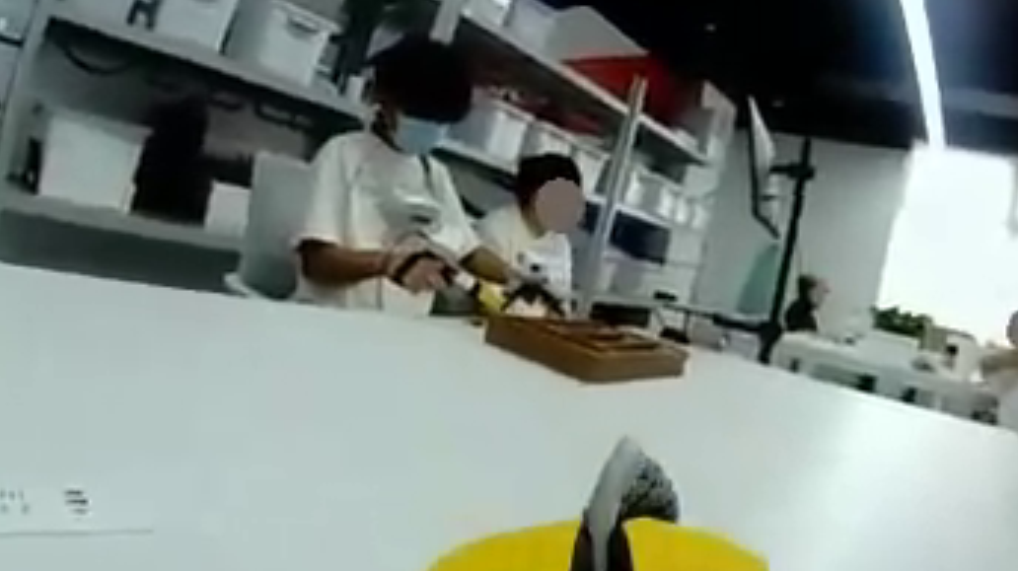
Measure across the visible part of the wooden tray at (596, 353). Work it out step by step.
Actual span ≈ 38.0 cm
Edge pixels: (487, 325), (679, 373)
Span in the image = sqrt((679 - 487)^2 + (373 - 325)^2) = 198 px
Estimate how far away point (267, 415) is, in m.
0.48
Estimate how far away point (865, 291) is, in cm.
532.5
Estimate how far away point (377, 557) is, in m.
0.32
